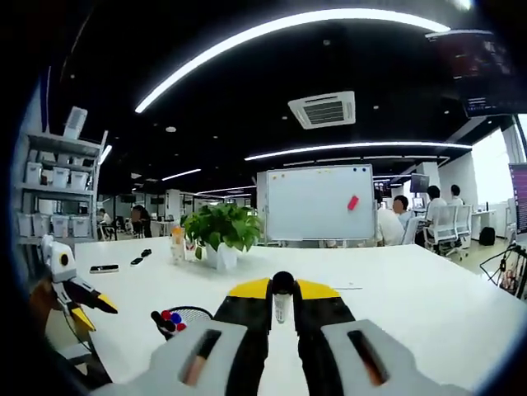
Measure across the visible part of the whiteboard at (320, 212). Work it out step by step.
True size ~ 57.6 cm
Edges: (319, 168), (321, 239)
Size in the image = sqrt((321 - 319)**2 + (239 - 168)**2) = 71 px
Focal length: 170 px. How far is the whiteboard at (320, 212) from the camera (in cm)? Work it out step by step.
Depth = focal length * true size / size in the image = 170 * 57.6 / 71 = 137.9 cm
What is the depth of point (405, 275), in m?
0.468
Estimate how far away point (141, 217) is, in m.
4.180
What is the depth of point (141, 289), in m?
0.394
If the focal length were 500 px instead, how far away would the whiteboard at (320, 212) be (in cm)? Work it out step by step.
Depth = focal length * true size / size in the image = 500 * 57.6 / 71 = 405.6 cm
